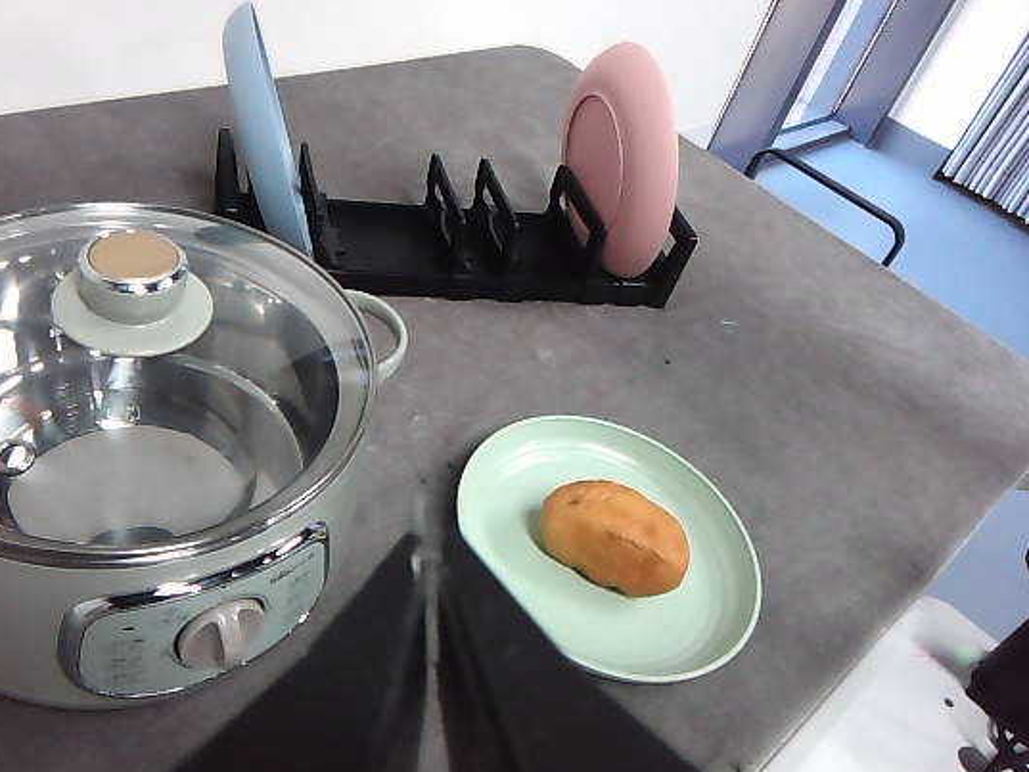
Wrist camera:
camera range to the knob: 384 millimetres
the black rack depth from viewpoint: 740 millimetres
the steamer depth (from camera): 514 millimetres
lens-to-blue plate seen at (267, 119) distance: 601 millimetres
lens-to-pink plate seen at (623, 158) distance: 699 millimetres
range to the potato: 528 millimetres
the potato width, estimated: 64 millimetres
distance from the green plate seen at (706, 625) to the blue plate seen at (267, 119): 443 millimetres
